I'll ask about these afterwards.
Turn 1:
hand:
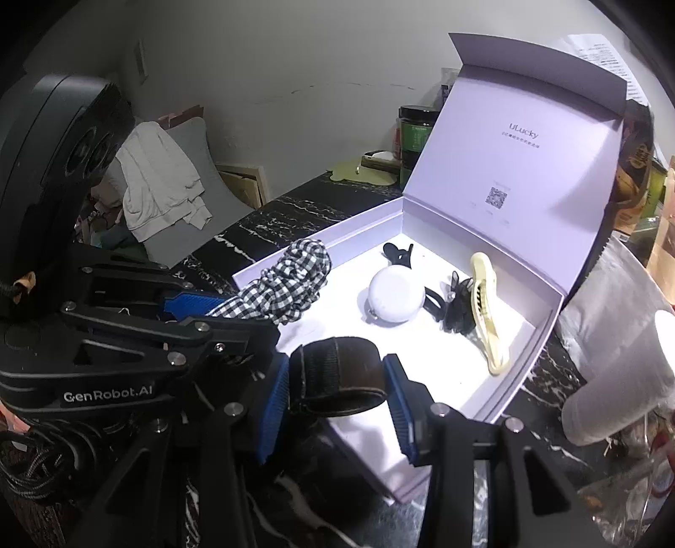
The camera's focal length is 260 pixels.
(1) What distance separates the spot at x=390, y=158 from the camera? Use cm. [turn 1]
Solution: 47.7 cm
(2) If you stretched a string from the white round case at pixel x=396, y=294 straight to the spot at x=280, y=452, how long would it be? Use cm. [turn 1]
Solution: 16.2 cm
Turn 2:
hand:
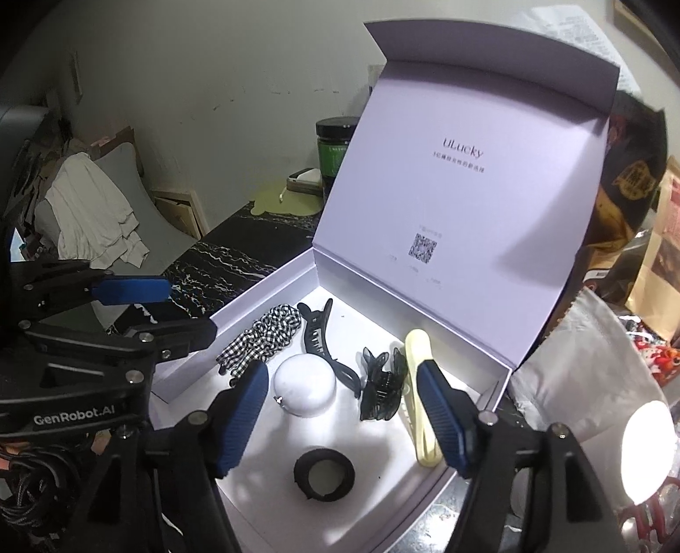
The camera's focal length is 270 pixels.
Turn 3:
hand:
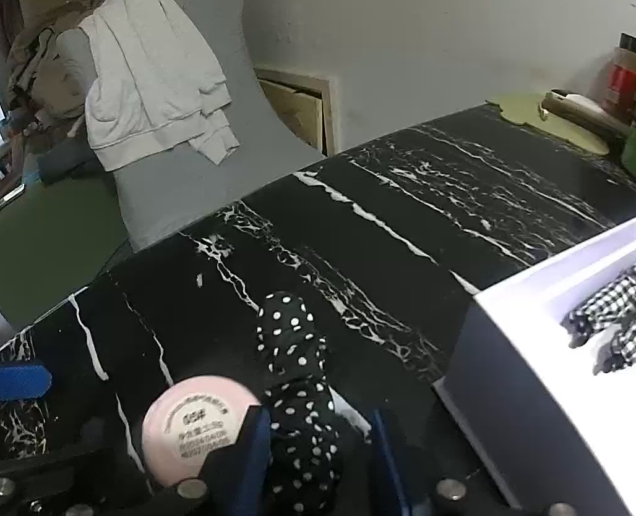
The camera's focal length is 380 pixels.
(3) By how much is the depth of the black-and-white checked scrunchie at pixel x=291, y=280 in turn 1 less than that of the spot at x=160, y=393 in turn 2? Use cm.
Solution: 5.8 cm
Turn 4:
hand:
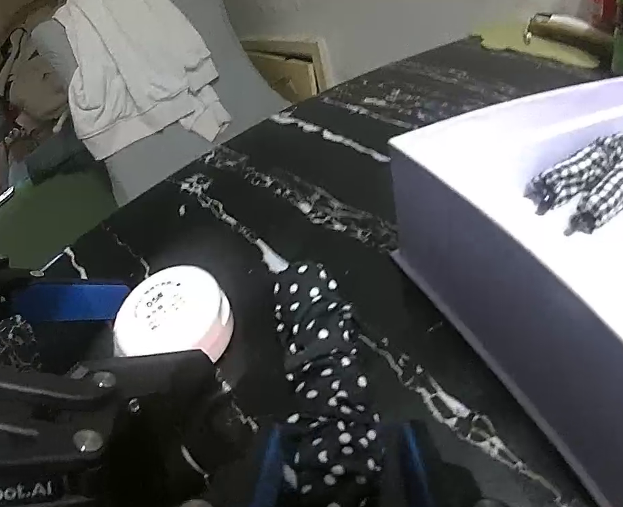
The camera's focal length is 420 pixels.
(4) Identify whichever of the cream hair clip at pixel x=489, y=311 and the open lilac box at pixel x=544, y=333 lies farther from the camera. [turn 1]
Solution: the cream hair clip
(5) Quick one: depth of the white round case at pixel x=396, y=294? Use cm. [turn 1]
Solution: 21.9 cm
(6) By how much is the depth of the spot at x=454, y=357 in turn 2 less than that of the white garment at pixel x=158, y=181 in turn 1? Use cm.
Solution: 49.2 cm
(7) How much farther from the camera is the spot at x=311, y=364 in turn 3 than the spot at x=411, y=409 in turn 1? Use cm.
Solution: 6.1 cm
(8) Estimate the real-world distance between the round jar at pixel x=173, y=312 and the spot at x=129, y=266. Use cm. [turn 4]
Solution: 8.8 cm
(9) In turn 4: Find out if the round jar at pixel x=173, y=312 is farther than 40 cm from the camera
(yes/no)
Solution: no
